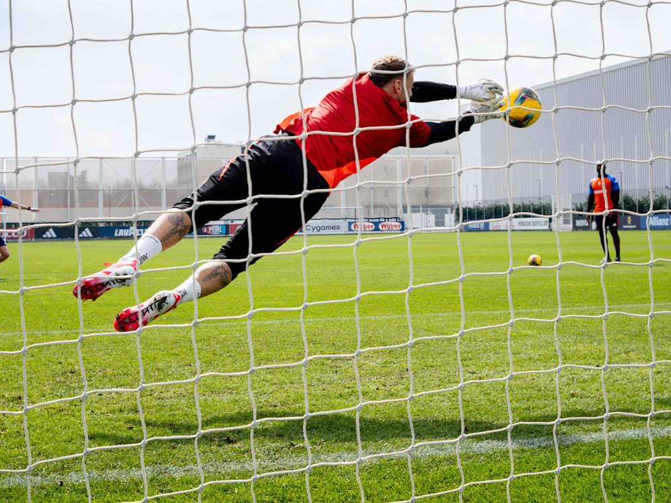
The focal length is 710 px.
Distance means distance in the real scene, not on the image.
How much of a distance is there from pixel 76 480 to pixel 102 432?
1.81 feet

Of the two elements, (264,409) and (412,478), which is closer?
(412,478)

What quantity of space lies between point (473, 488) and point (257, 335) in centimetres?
329

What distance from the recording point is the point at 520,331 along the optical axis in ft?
18.9

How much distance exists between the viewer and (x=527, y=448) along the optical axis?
3095 millimetres

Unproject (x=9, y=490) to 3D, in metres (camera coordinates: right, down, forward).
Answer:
(-1.25, 0.92, 2.67)

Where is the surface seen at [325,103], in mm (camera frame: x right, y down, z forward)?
(-46, -712, 3399)

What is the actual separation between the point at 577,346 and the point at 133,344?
326cm

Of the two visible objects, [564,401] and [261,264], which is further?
[261,264]

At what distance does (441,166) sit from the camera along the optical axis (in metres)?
33.1

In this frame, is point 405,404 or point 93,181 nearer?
point 405,404

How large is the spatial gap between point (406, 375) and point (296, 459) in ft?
4.77

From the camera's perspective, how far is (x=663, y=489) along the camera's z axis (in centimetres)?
271

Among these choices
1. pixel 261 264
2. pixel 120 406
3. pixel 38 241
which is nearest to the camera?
pixel 120 406

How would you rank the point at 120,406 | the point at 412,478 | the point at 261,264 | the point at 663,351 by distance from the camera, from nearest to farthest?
1. the point at 412,478
2. the point at 120,406
3. the point at 663,351
4. the point at 261,264

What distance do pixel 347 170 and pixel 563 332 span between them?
2992 millimetres

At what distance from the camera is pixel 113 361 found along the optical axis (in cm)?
472

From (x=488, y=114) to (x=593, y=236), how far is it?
2378cm

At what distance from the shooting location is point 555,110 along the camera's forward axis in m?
3.16

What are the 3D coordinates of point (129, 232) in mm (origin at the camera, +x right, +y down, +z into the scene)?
(-9413, -887, 31962)

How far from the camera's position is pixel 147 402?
12.4ft

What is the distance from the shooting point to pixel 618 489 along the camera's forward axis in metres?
2.71

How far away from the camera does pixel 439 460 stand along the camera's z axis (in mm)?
2992
